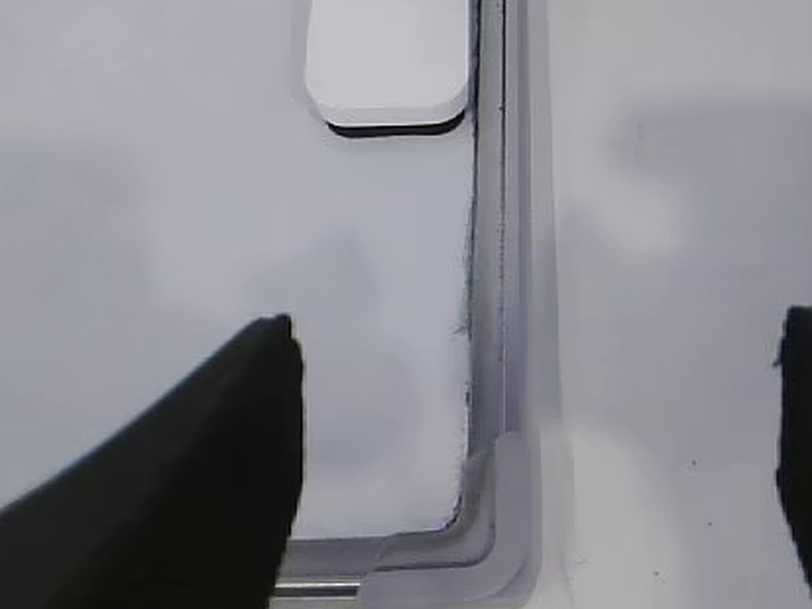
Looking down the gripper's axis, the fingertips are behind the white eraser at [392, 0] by twenty-nine centimetres.
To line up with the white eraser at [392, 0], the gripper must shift left.
